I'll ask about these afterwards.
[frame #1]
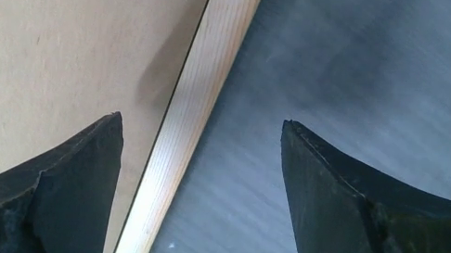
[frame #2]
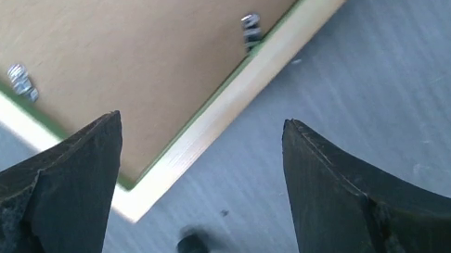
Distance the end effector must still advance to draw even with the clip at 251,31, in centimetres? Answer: 7.3
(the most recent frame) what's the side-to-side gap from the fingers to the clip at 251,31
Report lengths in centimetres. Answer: 2.6 right
